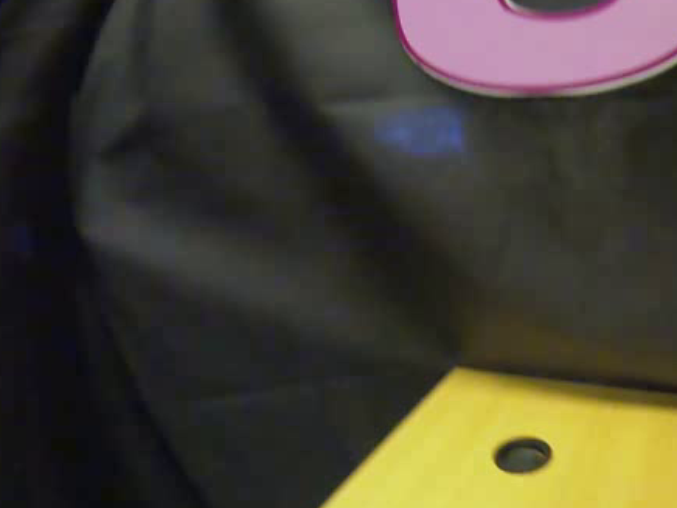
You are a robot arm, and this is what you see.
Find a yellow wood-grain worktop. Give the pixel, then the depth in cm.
column 660, row 487, 28.7 centimetres
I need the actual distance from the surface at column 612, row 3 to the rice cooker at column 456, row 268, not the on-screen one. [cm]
No rice cooker in view, so I can't say.
